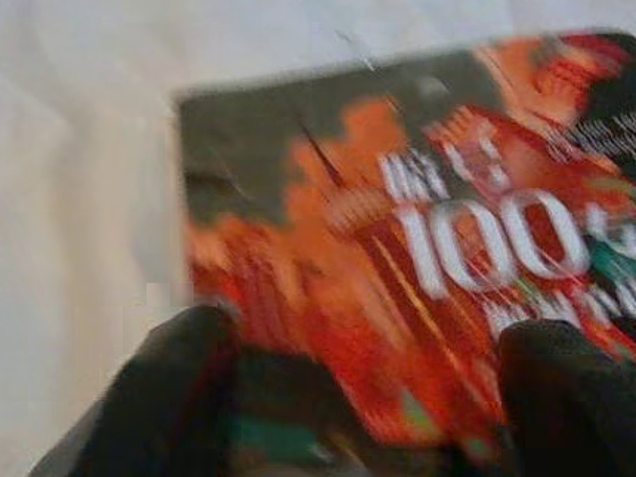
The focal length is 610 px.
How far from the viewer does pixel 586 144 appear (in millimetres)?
151

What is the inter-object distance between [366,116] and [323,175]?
0.97 inches

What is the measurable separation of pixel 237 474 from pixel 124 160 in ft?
0.34

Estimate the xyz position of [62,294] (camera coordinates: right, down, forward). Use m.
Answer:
(-0.064, 0.014, 0.149)

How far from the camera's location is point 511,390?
9.2 centimetres

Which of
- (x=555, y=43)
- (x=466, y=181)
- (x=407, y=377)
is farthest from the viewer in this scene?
(x=555, y=43)

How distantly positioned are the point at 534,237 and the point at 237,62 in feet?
0.36

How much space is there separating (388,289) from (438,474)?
0.04 m

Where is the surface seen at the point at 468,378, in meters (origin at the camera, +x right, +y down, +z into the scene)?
(0.029, 0.027, 0.115)

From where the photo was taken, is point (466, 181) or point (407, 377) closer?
point (407, 377)

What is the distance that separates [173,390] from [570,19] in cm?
19.3

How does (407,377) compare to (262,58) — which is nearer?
(407,377)

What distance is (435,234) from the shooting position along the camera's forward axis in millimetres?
136

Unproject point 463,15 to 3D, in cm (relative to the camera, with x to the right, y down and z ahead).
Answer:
(4.9, -7.5, 20.7)

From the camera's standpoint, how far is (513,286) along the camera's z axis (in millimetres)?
127

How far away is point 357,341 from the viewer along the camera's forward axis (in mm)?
119

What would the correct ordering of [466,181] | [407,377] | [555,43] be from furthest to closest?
[555,43], [466,181], [407,377]

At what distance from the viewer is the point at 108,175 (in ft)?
0.55

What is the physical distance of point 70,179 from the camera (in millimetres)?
170

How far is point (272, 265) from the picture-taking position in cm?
13.4

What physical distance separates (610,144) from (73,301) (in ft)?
0.46

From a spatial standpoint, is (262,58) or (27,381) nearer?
(27,381)

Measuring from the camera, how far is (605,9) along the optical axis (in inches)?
8.30
